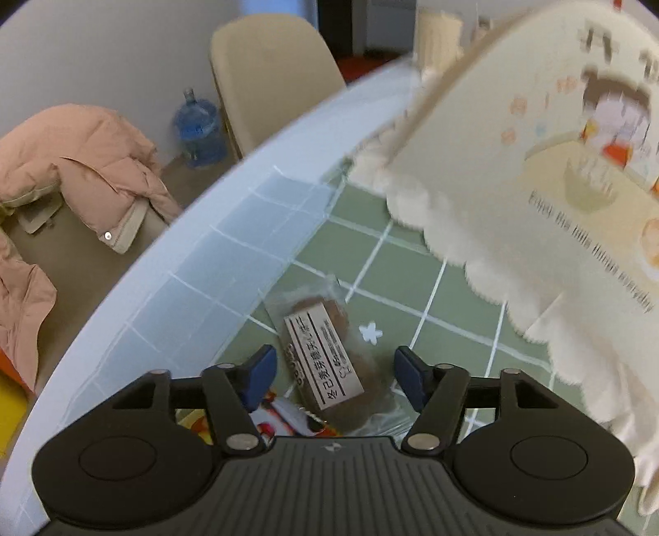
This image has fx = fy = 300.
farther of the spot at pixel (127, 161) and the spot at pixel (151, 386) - The spot at pixel (127, 161)
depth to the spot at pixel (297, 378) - 16.0 centimetres
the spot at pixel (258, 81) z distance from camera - 61.0 centimetres
